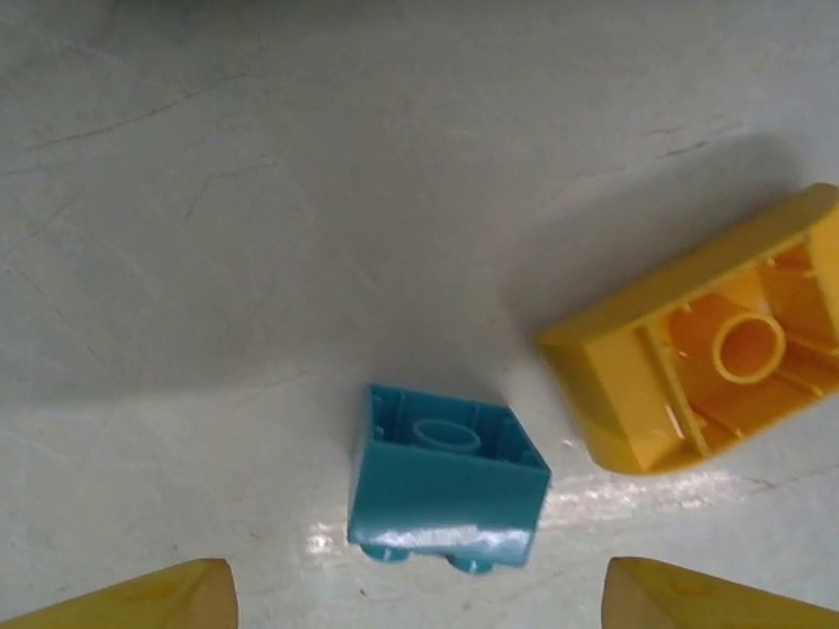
For someone standing behind the camera and facing the same way, is the blue lego near (451, 479) to their right or left of the yellow lego near (761, 323)?
left
Would a line sliding down from the top of the photo reach the blue lego near (451, 479) before the yellow lego near (761, 323)?
no
With pixel rows counted downward from the top edge, which has the smaller row number, the yellow lego near (761, 323) or the blue lego near (451, 479)?
the yellow lego
If the yellow lego near (761, 323) tows the blue lego near (451, 479) behind it, which way is the pair heading in the image, right or left?
right
